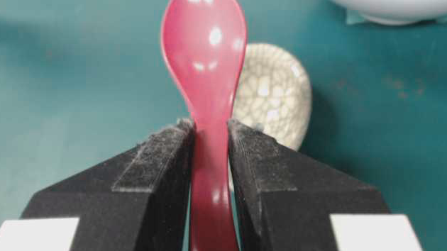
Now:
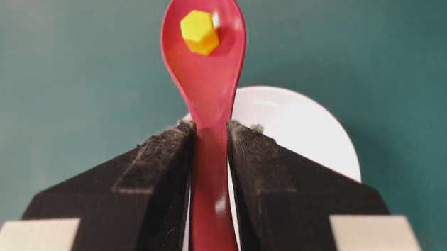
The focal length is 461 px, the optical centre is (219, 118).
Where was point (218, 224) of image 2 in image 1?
moved
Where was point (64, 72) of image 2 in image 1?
out of view
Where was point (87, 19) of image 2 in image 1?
out of view
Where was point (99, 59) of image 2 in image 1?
out of view
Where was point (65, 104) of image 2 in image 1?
out of view
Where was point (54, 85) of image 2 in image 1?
out of view
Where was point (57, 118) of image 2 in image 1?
out of view
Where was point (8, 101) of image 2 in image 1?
out of view
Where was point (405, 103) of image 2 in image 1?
out of view
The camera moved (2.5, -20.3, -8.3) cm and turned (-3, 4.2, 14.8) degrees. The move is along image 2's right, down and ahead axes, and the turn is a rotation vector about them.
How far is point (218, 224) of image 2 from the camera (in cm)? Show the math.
Same point in image 1: it moved, so can't triangulate
Depth by eye ≈ 14.5 cm
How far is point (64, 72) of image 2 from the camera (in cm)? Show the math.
Same point in image 1: out of view, so can't triangulate
Depth by eye ≈ 50.1 cm
